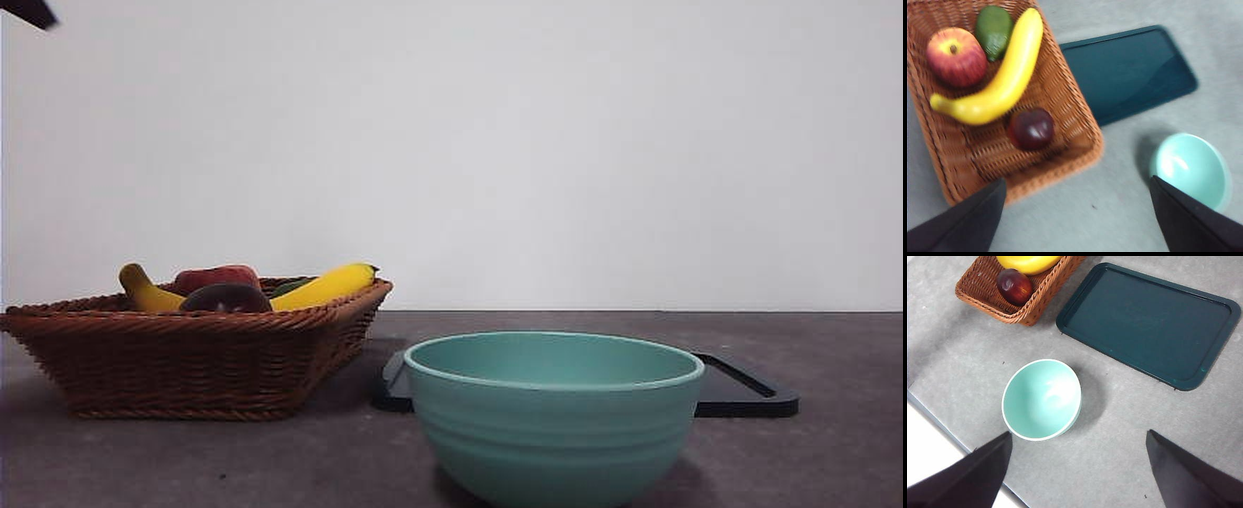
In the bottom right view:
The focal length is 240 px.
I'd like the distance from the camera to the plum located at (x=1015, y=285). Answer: approximately 42.7 cm
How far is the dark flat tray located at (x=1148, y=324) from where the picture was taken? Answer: approximately 38.6 cm
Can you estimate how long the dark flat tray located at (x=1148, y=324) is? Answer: approximately 27.0 cm
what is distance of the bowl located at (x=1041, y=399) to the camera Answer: approximately 38.7 cm
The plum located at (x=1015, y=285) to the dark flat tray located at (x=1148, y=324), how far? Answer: approximately 24.6 cm
